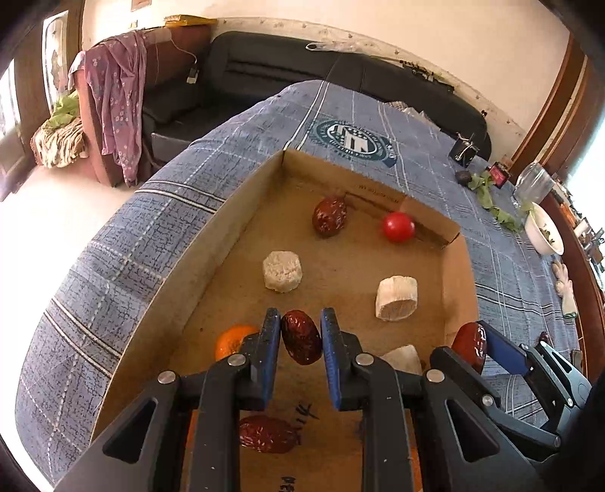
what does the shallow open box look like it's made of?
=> brown cardboard
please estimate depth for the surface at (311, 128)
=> The image puts the surface at (311, 128) at a depth of 0.324 metres.
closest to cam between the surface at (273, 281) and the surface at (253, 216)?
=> Between the surface at (273, 281) and the surface at (253, 216), the lens is nearest to the surface at (273, 281).
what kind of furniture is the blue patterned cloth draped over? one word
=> table
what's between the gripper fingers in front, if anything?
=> a dark red, wrinkled date
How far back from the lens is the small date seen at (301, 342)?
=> The image puts the small date seen at (301, 342) at a depth of 0.106 metres.
